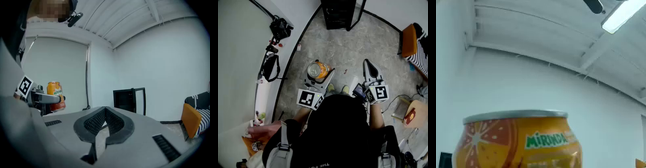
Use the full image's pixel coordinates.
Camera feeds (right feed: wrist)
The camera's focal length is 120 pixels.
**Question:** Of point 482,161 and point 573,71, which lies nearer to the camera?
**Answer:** Point 482,161.

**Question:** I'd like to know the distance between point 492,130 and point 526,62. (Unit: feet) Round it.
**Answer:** 7 feet.

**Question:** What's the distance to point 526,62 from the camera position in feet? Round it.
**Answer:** 7 feet.

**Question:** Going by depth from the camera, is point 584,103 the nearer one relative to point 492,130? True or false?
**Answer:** False.

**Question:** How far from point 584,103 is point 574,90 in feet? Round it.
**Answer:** 1 foot.

